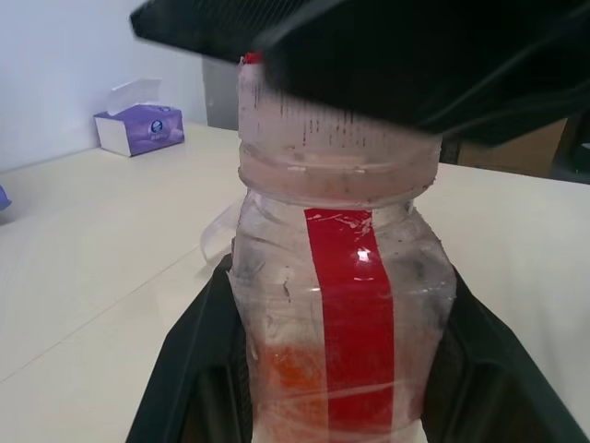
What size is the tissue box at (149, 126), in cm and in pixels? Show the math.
Actual span ≈ 14.4 cm
Edges: (99, 138), (182, 119)
Span in the image = √((182 - 99)² + (138 - 119)²) = 85 px
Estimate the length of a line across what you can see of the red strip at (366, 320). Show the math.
Actual span ≈ 1.1 cm
Edges: (325, 325), (392, 318)
Span in the image = √((392 - 325)² + (325 - 318)²) = 67 px
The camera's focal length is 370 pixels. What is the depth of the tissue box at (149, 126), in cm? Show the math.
Depth = focal length × actual span / span in the image = 370 × 14.4 / 85 = 62.7 cm
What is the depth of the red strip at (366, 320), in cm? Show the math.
Depth = focal length × actual span / span in the image = 370 × 1.1 / 67 = 6.1 cm
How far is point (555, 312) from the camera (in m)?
0.27
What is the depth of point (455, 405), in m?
0.06
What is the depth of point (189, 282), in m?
0.31
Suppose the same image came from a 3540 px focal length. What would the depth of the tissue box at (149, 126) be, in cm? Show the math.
Depth = focal length × actual span / span in the image = 3540 × 14.4 / 85 = 599.7 cm
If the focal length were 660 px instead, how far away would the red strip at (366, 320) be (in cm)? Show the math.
Depth = focal length × actual span / span in the image = 660 × 1.1 / 67 = 10.8 cm
